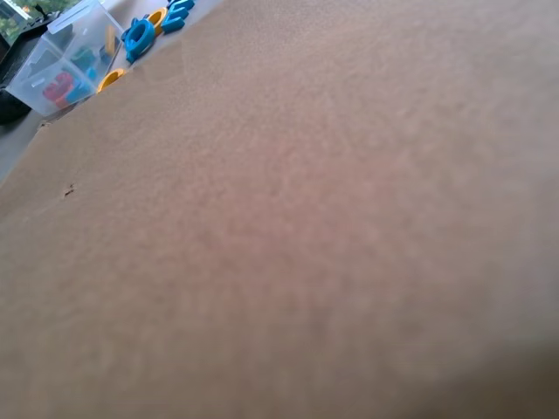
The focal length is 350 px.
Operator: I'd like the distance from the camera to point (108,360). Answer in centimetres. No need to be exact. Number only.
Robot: 8
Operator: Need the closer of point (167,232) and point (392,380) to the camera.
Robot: point (392,380)
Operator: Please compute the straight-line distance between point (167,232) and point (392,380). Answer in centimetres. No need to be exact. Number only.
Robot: 7
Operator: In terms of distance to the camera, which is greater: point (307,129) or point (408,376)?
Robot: point (307,129)
